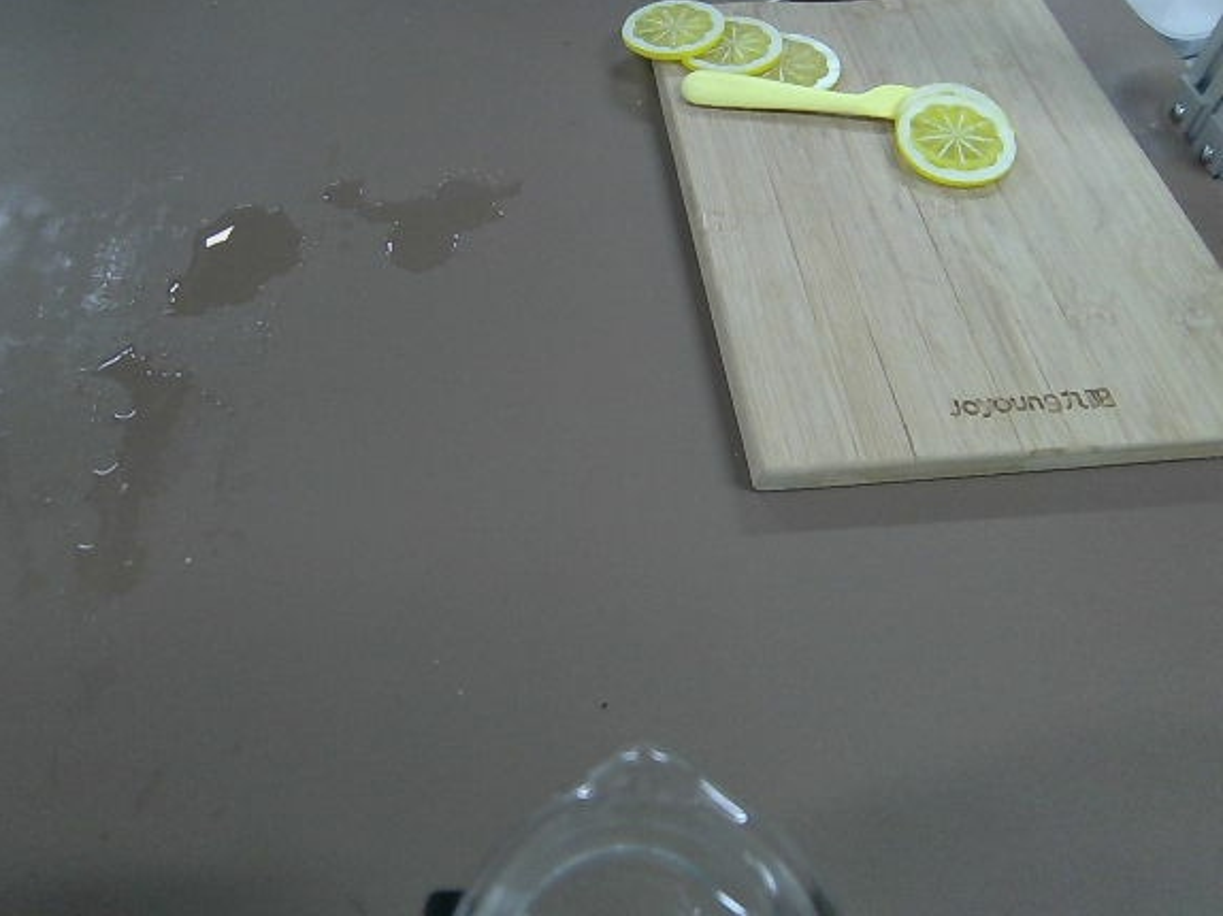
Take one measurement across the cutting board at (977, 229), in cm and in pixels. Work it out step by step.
True size: about 24.0 cm
Opposite edges: (696, 251), (1183, 214)
Size in the image = sqrt((1183 - 696)^2 + (251 - 214)^2) = 488 px
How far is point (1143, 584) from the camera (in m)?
0.381
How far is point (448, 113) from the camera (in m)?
0.555
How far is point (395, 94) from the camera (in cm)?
56.6
